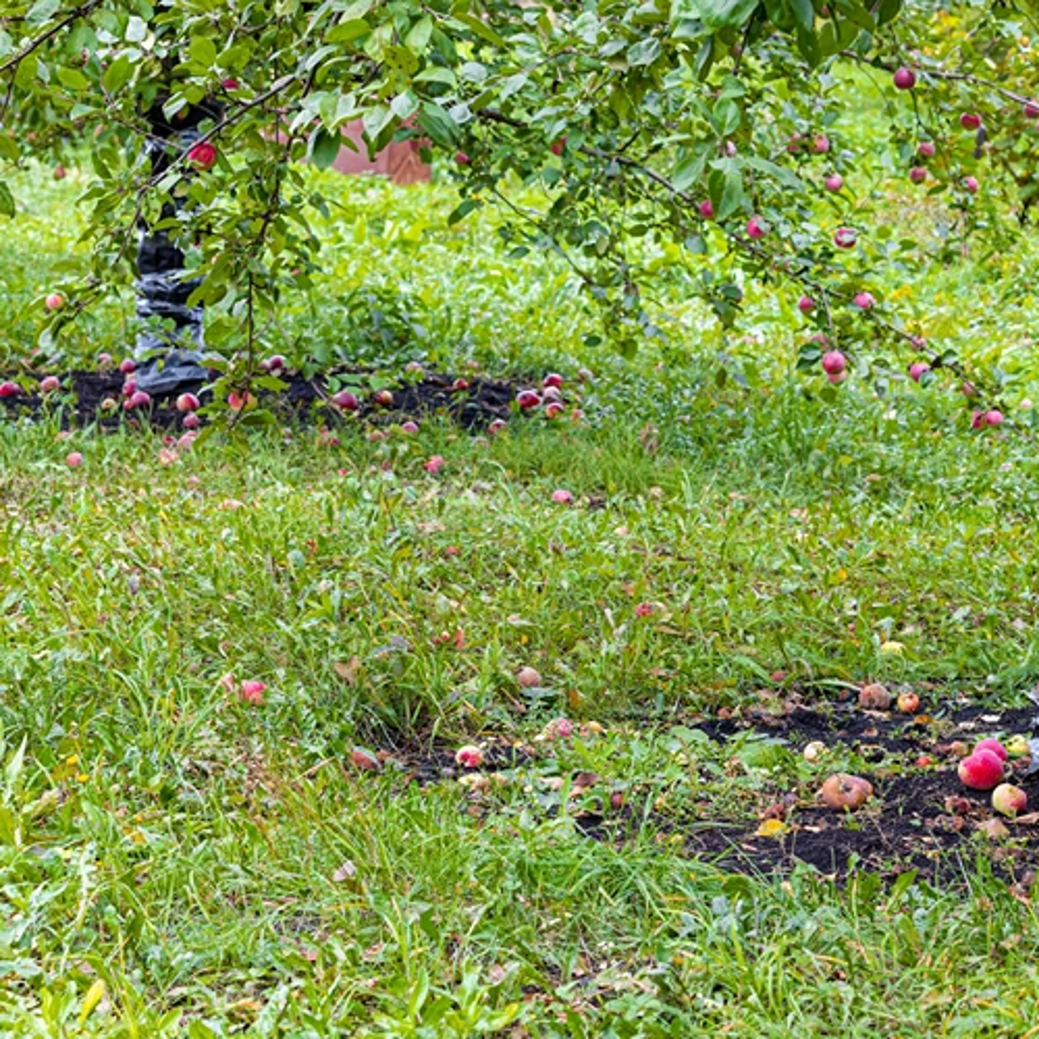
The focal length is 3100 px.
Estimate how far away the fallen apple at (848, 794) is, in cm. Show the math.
Opposite edges: (817, 792), (872, 792)
Physical size ~ 10.7 cm
Size in the image = 872 - 817 = 55 px
Distance = focal length * physical size / size in the image = 3100 * 10.7 / 55 = 603.1 cm
